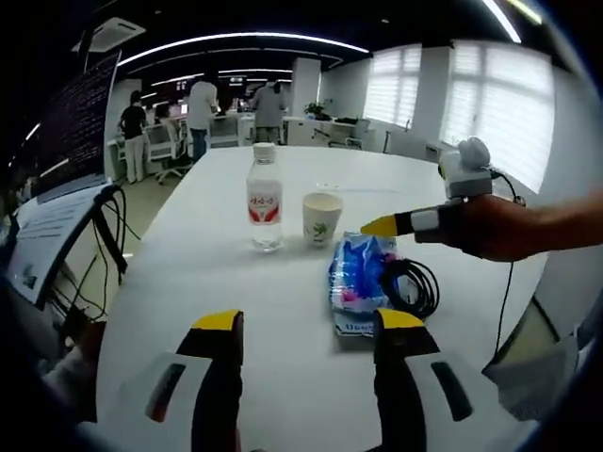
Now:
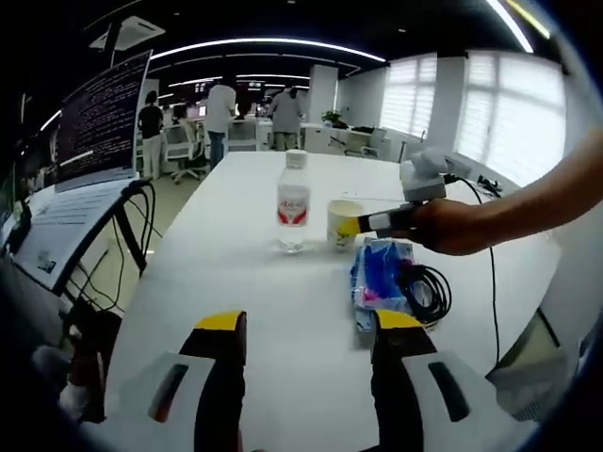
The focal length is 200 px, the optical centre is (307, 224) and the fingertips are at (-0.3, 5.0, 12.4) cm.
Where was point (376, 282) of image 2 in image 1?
[356, 280]
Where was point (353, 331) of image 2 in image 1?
[332, 334]
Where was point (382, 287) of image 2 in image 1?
[363, 286]
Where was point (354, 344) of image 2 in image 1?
[334, 347]
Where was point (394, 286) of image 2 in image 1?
[375, 285]
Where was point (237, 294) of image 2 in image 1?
[216, 296]
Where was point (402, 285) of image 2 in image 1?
[385, 283]
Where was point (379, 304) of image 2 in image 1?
[359, 305]
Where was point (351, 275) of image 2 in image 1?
[329, 273]
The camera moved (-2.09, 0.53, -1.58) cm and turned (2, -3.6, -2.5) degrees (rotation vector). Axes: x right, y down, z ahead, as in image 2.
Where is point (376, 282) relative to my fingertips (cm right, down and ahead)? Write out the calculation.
In image 1: (356, 280)
Lens distortion: small
With the camera's turn undone = (356, 280) rotated by (-2, 3.6, 2.5) degrees = (367, 291)
Disparity in x = 367 - 376 = -9 px, too small to triangulate
Depth by eye: about 28.1 cm
Right of the camera: about 10.4 cm
Down from the camera: about 8.7 cm
Offset = (right, down, depth) - fingertips = (10.4, 8.7, 28.1) - (-0.3, 5.0, 12.4) = (10.7, 3.7, 15.7) cm
Would the fingertips close on that exact spot? no
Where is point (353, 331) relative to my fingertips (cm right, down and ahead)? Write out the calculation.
In image 1: (332, 334)
Lens distortion: too large to triangulate
Depth by eye: about 23.5 cm
Right of the camera: about 6.1 cm
Down from the camera: about 14.4 cm
Offset = (right, down, depth) - fingertips = (6.1, 14.4, 23.5) - (-0.3, 5.0, 12.4) = (6.4, 9.4, 11.1) cm
Would the fingertips close on that exact spot? no
